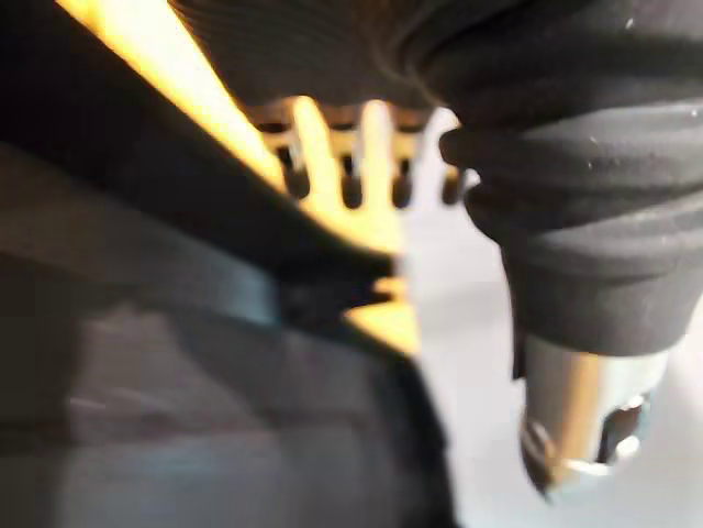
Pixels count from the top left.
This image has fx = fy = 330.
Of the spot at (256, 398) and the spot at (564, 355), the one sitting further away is the spot at (256, 398).
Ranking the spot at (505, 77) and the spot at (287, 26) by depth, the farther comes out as the spot at (287, 26).
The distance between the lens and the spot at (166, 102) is 98 mm.
